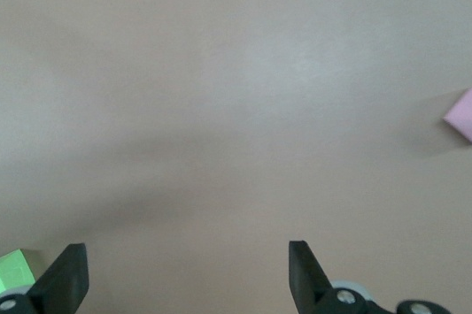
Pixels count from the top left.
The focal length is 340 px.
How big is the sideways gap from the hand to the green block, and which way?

27 cm to the left

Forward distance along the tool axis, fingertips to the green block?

About 29 cm

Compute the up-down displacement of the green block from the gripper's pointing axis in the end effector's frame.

18 cm down

